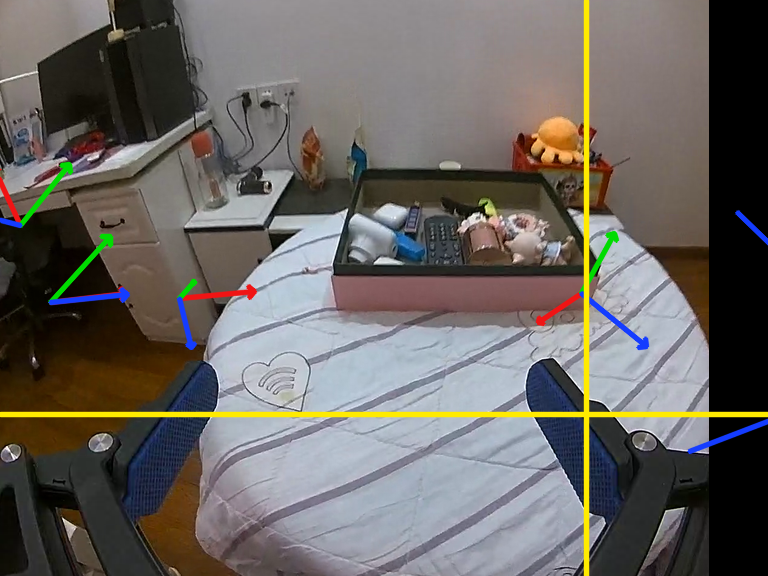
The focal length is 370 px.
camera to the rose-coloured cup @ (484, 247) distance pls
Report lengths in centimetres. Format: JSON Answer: {"value_cm": 38.6}
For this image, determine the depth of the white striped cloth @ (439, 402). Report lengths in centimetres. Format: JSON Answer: {"value_cm": 30.2}
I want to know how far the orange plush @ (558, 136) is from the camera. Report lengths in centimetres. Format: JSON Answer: {"value_cm": 100.5}
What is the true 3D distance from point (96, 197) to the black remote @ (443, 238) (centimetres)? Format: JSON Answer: {"value_cm": 103.2}
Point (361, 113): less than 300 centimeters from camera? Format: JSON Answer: {"value": true}
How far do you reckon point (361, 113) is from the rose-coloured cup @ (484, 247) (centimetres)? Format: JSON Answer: {"value_cm": 102.8}
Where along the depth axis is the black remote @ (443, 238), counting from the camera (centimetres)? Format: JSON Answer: {"value_cm": 44.7}
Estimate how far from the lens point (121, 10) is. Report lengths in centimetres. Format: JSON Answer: {"value_cm": 75.6}
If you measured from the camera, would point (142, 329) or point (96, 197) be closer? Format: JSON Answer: {"value": "point (96, 197)"}
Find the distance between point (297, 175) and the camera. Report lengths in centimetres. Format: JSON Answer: {"value_cm": 140.7}
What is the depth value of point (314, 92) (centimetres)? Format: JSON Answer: {"value_cm": 119.4}
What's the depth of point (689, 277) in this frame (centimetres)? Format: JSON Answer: {"value_cm": 129.9}
